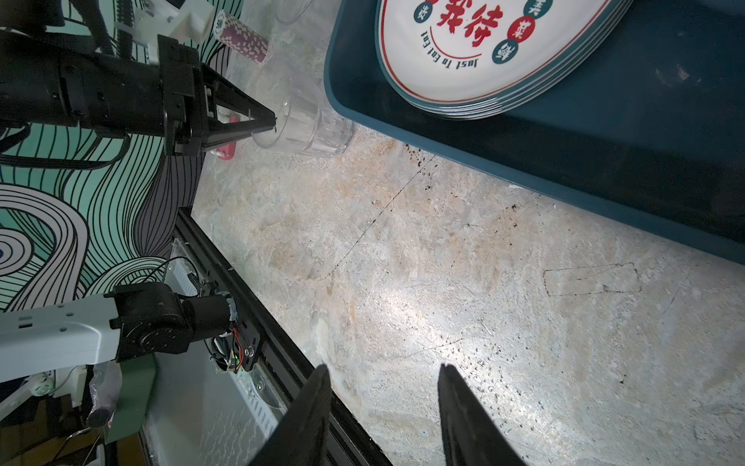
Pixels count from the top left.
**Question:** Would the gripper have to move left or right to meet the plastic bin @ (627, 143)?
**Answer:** right

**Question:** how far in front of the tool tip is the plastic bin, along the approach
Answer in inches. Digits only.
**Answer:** 5

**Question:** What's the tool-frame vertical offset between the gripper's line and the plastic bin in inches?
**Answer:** up: 2

